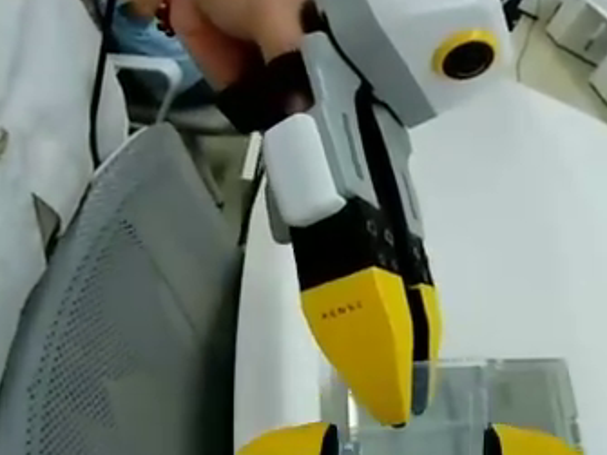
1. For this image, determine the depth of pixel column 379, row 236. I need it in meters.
0.12 meters
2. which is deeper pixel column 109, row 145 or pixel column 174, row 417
Pixel column 174, row 417
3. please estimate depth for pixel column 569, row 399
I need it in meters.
0.28 meters
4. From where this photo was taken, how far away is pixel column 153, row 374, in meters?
0.25 meters
